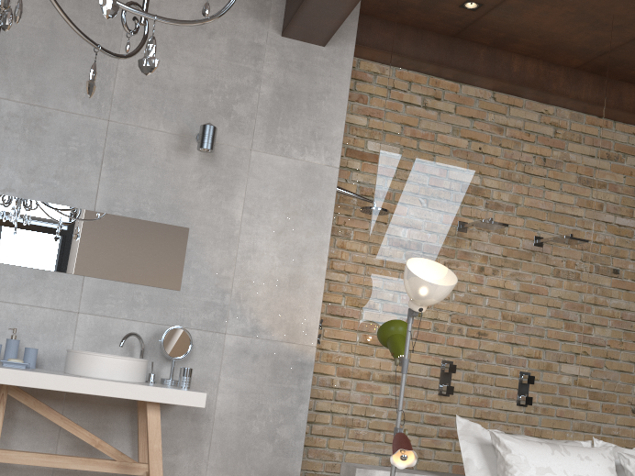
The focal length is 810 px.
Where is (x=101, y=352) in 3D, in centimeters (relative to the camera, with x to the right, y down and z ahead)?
(-123, 65, 455)

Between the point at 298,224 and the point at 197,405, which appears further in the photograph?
the point at 298,224

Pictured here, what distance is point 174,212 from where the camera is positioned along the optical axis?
4779 mm

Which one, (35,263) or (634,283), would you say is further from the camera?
(634,283)

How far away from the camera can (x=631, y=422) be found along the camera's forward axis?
4.91 m

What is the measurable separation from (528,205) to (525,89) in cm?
69

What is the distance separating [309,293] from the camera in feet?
16.4

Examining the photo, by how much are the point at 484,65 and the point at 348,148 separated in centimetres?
118

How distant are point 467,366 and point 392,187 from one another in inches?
42.9

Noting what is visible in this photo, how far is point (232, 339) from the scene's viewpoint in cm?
481

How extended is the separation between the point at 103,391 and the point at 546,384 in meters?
2.51

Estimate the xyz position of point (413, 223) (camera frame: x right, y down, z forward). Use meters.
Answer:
(0.53, -0.08, 4.58)

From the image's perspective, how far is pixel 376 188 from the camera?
454cm

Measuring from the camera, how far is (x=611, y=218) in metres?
5.02

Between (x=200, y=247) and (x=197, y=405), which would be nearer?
(x=197, y=405)

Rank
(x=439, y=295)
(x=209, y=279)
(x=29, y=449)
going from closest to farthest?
(x=439, y=295) → (x=29, y=449) → (x=209, y=279)

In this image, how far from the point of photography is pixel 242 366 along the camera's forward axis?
4.81 meters

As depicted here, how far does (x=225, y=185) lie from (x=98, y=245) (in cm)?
84

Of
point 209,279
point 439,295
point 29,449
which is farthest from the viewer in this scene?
point 209,279

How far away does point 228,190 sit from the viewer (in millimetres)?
4904

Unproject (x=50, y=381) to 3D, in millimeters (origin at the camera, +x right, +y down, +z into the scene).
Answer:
(-1312, 708, 3905)

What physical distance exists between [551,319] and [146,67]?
3156 millimetres

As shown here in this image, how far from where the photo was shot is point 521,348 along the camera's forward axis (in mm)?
4723
